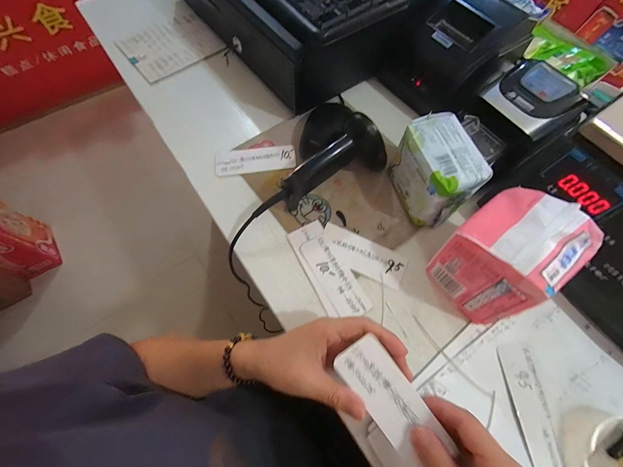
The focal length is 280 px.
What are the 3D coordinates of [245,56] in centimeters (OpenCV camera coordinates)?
(-10.5, -28.3, 45.4)

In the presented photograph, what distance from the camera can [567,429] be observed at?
0.877 feet

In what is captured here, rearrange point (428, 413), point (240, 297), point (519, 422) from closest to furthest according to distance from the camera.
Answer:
point (428, 413)
point (519, 422)
point (240, 297)

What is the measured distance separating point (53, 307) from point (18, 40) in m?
1.10

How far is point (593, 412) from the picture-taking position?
0.27 metres

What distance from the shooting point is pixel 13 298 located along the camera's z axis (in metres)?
1.07

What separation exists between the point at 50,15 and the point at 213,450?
5.816 feet

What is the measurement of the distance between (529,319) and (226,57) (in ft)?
1.83

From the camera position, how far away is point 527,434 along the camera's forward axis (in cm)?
26.5

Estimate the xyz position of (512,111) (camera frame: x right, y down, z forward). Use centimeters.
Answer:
(26.2, -15.8, 36.3)

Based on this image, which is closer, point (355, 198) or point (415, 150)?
point (415, 150)

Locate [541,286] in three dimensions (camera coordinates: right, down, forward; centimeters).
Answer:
(18.5, 4.2, 22.1)

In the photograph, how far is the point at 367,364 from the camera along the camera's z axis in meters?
0.23

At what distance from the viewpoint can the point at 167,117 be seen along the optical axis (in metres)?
0.45

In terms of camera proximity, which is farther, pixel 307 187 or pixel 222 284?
pixel 222 284

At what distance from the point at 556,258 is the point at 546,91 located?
0.848 feet

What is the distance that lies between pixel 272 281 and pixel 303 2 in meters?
0.33

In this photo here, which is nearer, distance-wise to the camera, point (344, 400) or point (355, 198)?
point (344, 400)

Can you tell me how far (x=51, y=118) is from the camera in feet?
4.85

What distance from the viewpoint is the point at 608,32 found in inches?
51.19

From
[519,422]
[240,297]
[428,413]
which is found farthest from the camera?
[240,297]

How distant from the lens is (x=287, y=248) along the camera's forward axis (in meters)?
0.35

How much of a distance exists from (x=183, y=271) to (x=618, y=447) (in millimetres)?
1198
